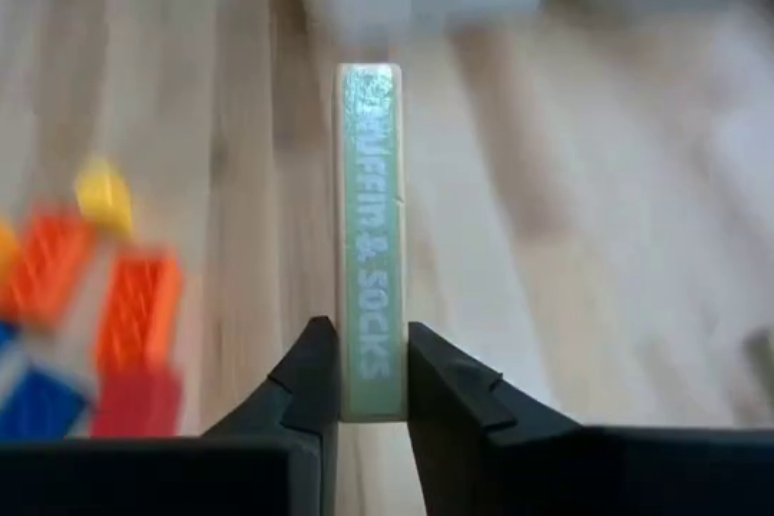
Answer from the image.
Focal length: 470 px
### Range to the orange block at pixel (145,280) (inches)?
Close to 9.8 in.

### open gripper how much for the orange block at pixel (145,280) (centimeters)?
It measures about 3.6 cm.

